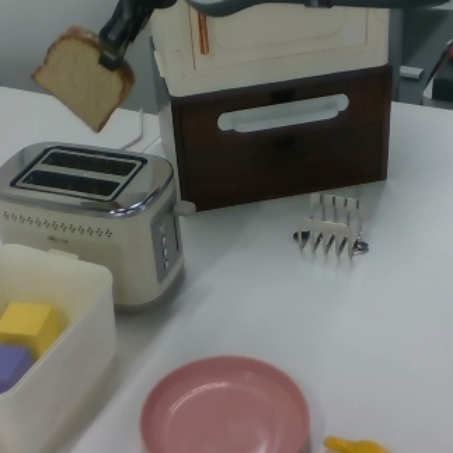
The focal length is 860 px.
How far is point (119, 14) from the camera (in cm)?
92.6
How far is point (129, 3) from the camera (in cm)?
91.5
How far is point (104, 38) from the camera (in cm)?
93.6
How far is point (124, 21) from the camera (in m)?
0.925
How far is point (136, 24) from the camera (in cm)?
96.1
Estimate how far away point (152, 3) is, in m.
0.909
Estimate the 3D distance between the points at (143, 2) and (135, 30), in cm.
5.7
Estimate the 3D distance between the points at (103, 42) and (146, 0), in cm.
8.1
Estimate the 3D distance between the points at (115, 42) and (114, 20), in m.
0.050
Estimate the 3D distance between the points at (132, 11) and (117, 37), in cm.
3.2
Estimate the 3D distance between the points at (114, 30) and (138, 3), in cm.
3.9
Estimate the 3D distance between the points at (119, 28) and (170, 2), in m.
0.062
